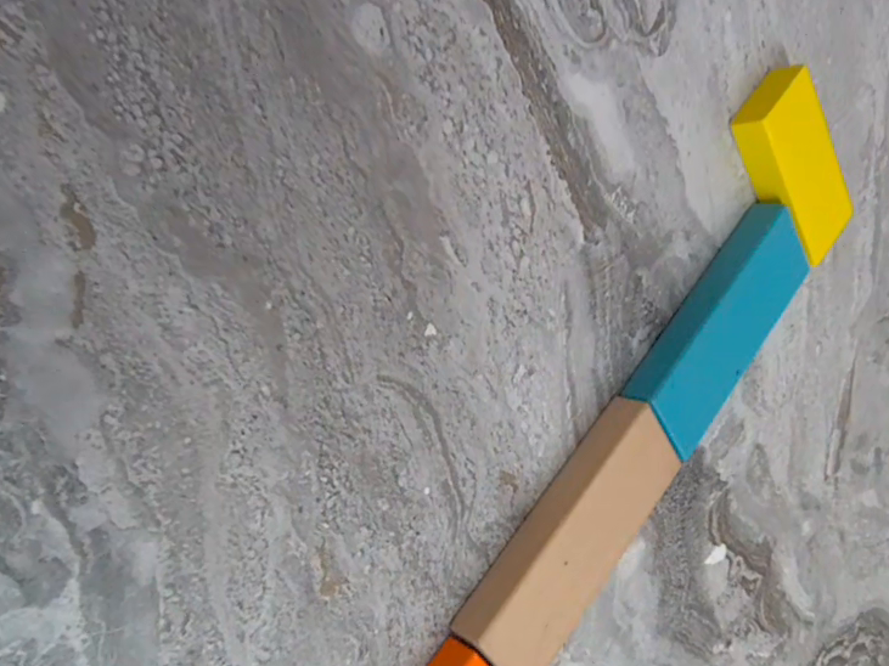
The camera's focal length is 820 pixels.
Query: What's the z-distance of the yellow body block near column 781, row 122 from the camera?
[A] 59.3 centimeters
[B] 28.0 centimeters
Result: B
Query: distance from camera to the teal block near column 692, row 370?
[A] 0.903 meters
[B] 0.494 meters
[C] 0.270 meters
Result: C
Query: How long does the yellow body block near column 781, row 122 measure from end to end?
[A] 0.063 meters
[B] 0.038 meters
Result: A
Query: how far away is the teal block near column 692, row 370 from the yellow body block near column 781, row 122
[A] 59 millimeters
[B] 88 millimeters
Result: B
